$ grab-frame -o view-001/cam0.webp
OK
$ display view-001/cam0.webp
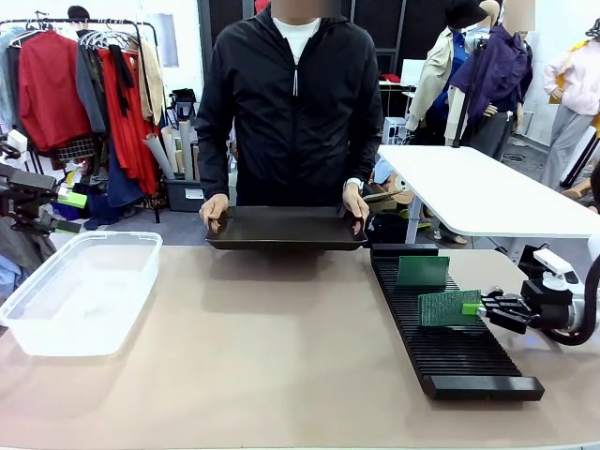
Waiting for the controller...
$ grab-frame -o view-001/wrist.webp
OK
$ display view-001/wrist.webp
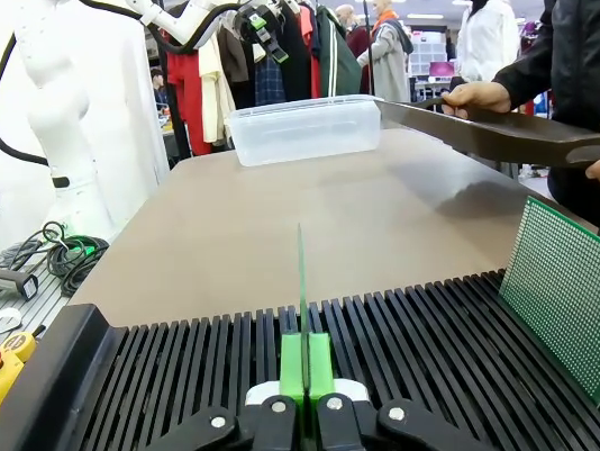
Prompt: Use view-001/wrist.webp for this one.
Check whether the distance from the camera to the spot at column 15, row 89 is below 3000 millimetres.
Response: Yes

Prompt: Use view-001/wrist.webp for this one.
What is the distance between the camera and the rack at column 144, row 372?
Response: About 230 millimetres

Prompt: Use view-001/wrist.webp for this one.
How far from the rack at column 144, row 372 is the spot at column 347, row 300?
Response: About 147 millimetres

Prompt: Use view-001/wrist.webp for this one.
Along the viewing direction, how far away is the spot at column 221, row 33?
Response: About 1807 millimetres

